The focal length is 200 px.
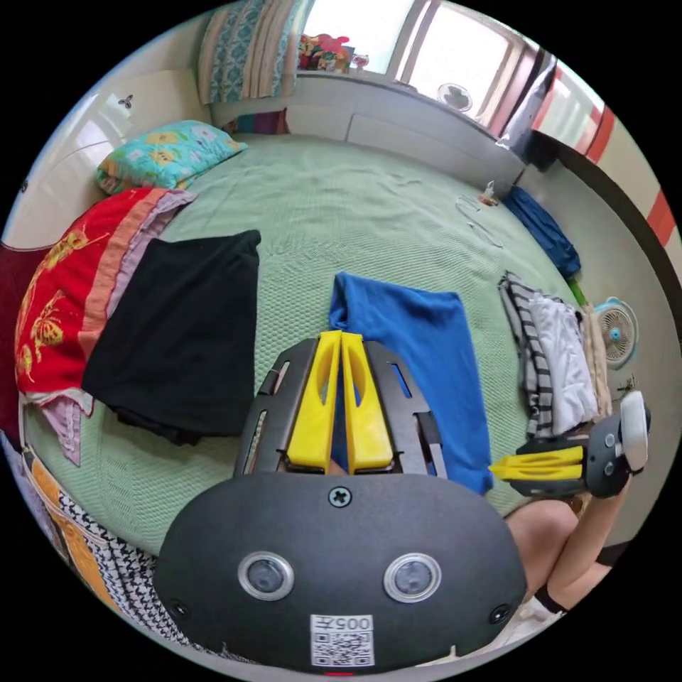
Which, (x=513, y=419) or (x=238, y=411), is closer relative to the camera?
(x=238, y=411)

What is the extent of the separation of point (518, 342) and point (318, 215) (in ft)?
2.086

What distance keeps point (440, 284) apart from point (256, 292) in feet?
1.333

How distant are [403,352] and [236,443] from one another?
0.289 m

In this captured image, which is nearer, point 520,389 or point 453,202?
point 520,389

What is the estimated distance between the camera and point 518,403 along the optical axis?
0.355 metres

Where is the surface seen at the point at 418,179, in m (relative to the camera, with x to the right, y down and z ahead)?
(0.427, -0.956, 0.854)

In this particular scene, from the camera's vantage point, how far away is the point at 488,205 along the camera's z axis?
981 mm

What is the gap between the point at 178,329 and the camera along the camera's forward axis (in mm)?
257

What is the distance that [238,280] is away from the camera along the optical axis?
1.020ft

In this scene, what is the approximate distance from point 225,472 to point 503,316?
712 millimetres

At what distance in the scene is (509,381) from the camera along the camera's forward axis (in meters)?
0.373

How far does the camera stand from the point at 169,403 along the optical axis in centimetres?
20.6

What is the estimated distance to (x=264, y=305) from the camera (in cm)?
32.0

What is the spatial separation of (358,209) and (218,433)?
2.051 feet

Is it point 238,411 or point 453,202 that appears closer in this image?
point 238,411

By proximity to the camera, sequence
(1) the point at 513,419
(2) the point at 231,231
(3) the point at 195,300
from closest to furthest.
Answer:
(3) the point at 195,300 < (1) the point at 513,419 < (2) the point at 231,231

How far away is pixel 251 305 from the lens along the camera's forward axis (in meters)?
0.298

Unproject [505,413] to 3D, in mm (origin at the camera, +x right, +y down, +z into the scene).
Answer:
(361, 150, 341)

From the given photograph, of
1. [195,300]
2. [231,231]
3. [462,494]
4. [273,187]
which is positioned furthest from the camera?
[273,187]

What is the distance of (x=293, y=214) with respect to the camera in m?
0.455

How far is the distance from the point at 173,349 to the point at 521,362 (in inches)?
28.79

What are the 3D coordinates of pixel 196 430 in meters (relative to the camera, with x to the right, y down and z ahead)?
(-0.190, 0.109, 0.201)
